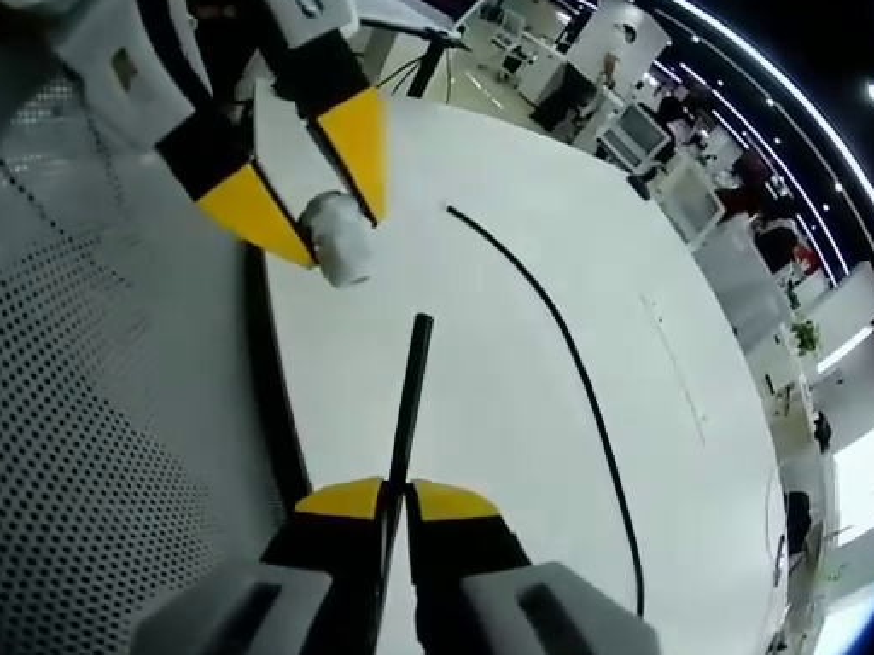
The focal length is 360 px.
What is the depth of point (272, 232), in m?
0.106
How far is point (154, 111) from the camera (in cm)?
6.9
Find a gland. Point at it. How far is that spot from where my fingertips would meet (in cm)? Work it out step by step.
Where the fingertips would meet: pixel (415, 488), depth ~ 12.5 cm
Gland: pixel (340, 241), depth ~ 11.1 cm
Ahead = object depth - fingertip depth = 11.1 - 12.5 = -1.4 cm
Right of the fingertips ~ -2.4 cm
Down from the fingertips ~ -8.8 cm
Straight-line distance = sqrt(ahead**2 + right**2 + down**2) = sqrt((-1.4)**2 + (-2.4)**2 + (-8.8)**2) = 9.2 cm
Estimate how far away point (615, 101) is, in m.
2.741
